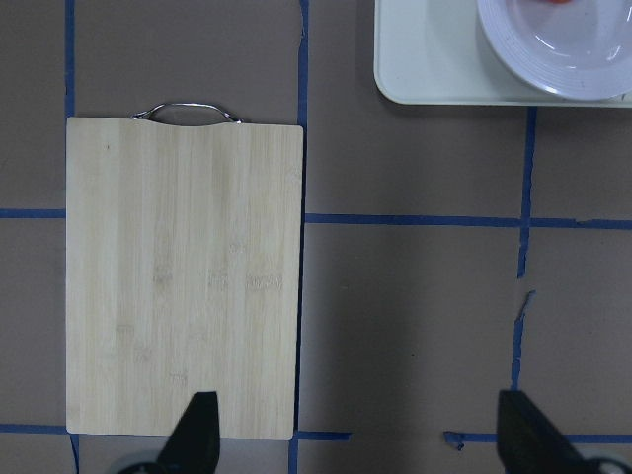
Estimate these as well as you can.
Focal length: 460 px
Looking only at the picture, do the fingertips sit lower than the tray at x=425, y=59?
Yes.
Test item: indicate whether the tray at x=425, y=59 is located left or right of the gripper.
right
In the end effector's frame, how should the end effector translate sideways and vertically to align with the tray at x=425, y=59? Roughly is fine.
Move 9 centimetres to the right and 20 centimetres up.
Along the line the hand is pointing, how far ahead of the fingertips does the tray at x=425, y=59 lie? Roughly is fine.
Still 34 centimetres.
